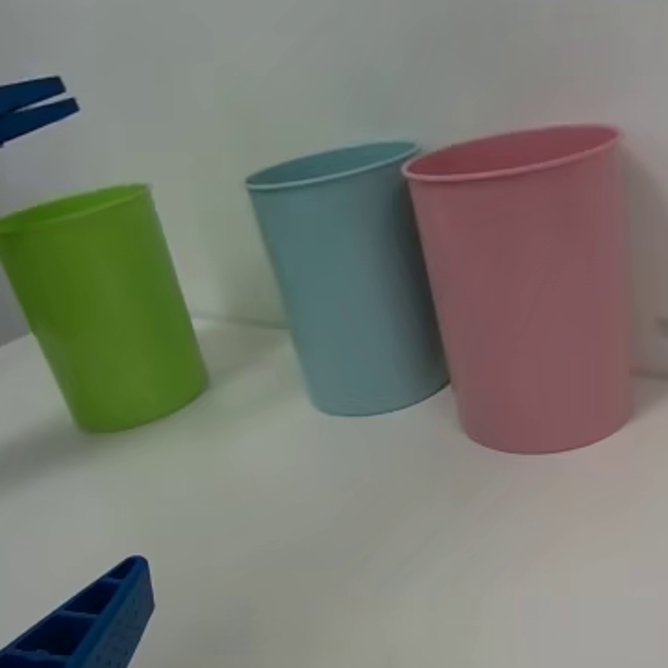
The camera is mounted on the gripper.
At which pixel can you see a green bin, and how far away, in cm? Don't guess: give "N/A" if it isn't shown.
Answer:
[104, 306], 67.5 cm
